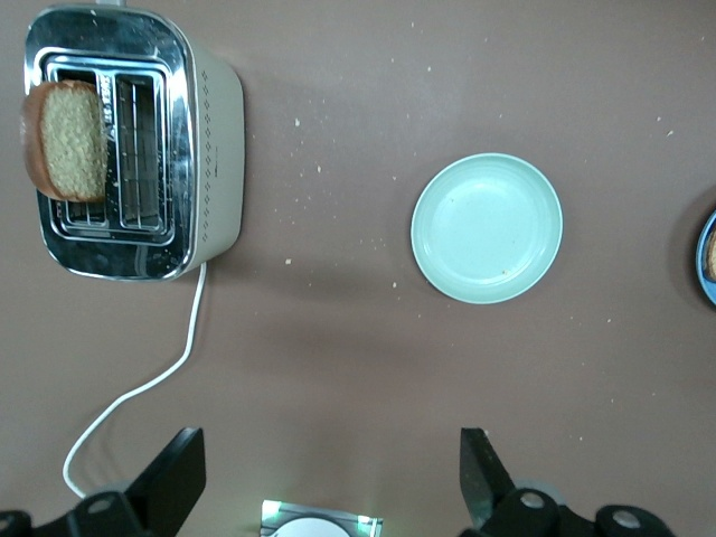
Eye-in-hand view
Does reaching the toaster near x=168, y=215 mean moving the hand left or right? left
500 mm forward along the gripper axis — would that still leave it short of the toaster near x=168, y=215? no
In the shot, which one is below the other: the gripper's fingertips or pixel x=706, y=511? pixel x=706, y=511
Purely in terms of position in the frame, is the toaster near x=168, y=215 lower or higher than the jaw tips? higher
